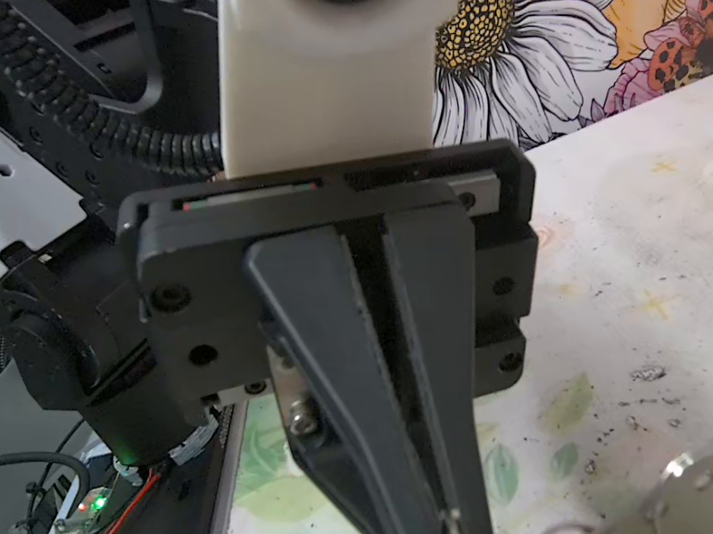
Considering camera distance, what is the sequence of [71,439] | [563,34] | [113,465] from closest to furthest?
[113,465], [71,439], [563,34]

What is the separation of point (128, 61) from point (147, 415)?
0.708ft

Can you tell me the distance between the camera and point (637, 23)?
24.69 inches

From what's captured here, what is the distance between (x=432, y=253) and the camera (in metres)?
0.132

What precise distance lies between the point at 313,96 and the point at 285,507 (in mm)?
255

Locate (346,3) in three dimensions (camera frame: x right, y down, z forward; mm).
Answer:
(-1, -42, 109)

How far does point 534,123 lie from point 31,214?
50.5 cm

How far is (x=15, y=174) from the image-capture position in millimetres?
337

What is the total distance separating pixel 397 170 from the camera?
0.156 metres

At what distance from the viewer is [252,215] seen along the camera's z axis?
0.459ft

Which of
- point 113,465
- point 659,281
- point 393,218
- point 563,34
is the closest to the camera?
point 393,218

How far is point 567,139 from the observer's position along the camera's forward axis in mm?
600

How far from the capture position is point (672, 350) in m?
0.302

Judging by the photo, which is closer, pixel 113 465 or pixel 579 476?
pixel 579 476

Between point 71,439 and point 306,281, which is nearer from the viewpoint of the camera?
point 306,281

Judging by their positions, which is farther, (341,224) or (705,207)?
(705,207)

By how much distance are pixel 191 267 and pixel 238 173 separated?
0.029 metres

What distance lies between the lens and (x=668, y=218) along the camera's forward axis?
0.408m

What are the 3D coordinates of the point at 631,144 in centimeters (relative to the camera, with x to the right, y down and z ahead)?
(25.7, -10.6, 53.0)

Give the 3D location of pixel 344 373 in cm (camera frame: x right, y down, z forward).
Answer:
(-0.2, 2.0, 11.8)

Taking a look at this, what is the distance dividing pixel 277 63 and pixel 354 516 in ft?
0.301

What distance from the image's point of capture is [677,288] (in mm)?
342

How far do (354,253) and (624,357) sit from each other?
23.4cm
